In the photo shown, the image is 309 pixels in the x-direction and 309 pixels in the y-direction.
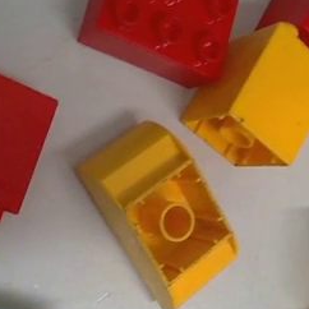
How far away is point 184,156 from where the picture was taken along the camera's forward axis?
6.72 inches

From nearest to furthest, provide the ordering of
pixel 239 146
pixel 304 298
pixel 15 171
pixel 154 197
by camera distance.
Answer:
pixel 15 171 < pixel 154 197 < pixel 239 146 < pixel 304 298

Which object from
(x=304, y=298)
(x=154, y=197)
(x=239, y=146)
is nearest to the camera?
(x=154, y=197)

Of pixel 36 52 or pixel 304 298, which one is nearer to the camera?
pixel 36 52

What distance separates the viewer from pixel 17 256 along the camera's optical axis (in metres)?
0.164

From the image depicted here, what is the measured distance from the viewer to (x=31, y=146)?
0.153 meters

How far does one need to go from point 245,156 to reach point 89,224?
0.214 feet

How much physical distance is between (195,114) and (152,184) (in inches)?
1.46

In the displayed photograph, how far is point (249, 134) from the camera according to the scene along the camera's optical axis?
175 millimetres

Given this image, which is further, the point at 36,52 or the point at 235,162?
the point at 235,162

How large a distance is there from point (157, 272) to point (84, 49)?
3.19 inches

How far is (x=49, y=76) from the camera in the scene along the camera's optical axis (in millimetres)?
172

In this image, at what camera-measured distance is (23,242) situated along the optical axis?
16.5cm

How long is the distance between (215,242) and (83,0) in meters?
0.096

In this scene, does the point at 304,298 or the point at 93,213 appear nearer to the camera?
the point at 93,213

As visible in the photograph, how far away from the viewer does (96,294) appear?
0.177 metres

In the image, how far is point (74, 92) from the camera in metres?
0.176

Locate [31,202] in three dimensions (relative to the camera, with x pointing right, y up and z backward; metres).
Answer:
(-0.042, -0.016, -0.167)

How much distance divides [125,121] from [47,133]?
0.097 ft

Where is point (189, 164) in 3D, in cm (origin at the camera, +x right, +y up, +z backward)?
(1.1, -0.3, -17.0)

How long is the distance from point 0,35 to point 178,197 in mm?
81

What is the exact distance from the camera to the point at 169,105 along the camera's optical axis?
0.633 feet

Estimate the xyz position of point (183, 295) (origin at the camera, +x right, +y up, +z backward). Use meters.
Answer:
(0.010, -0.049, -0.171)
